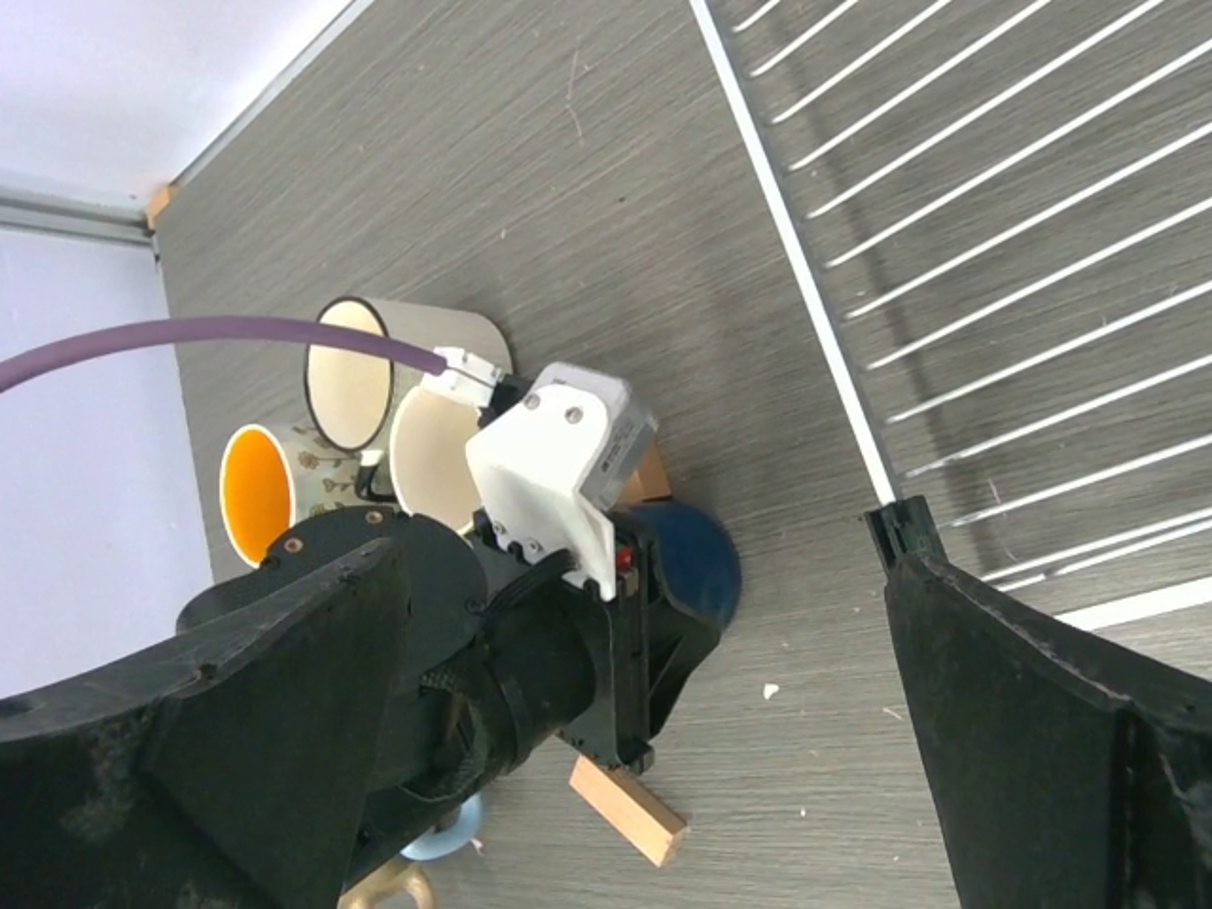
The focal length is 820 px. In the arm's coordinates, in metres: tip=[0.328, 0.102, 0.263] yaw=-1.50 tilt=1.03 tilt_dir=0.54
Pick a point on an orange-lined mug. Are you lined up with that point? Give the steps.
Orange-lined mug: at (290, 472)
Where the gripper would land if lowered vertically: (1005, 502)
Offset right in the picture ≈ -0.355 m
Offset up in the picture ≈ 0.013 m
Picture right, in the arm's axes = (cos(yaw), sin(yaw)) = (cos(-1.50), sin(-1.50)) = (0.071, -0.997)
Picture up, in the arm's axes = (-sin(yaw), cos(yaw)) = (0.997, 0.071)
Move = offset right · picture right + offset up · picture up = -0.355 · (0.071, -0.997) + 0.013 · (0.997, 0.071) = (-0.012, 0.355) m
New position = tip + move = (0.328, 0.102) + (-0.012, 0.355) = (0.316, 0.457) m
Length of the move = √((-0.012)² + 0.355²) = 0.355 m
Lined up (within 0.02 m)? 0.355 ≥ 0.02, so no
